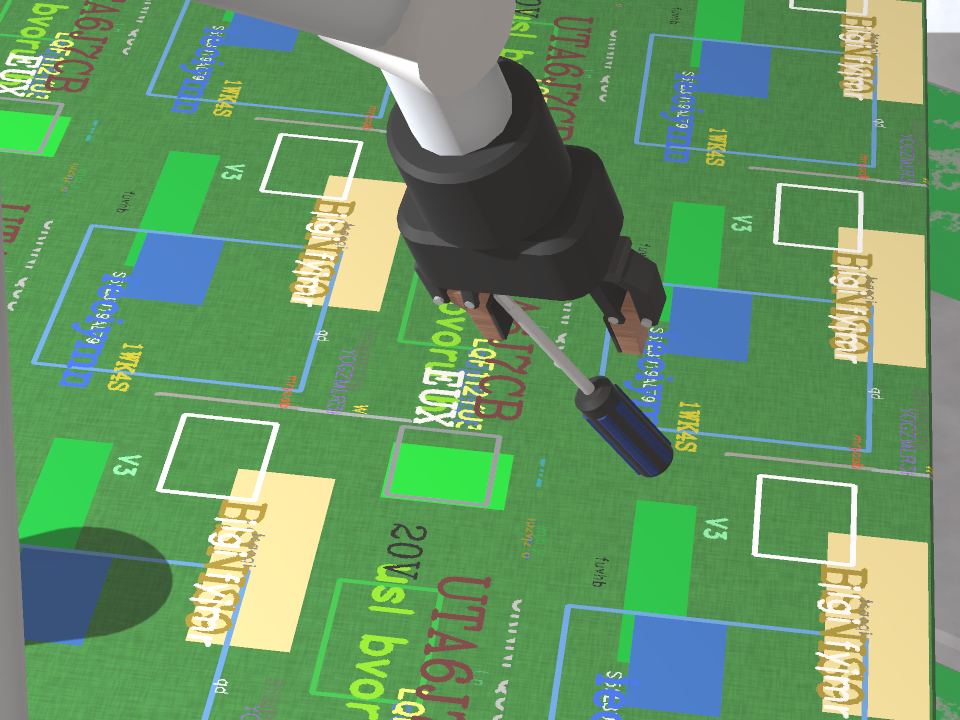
The camera is separated from the screwdriver at [605, 406] by 4.6 feet.
Comparing point [420, 191] and point [328, 482], the more distant object is point [328, 482].
Measured from the camera, point [631, 319] is 4.3 feet away.
Measured from the camera, point [613, 279] is 4.2 feet away.
In this image, the depth of point [482, 230] is roughly 4.1 feet.
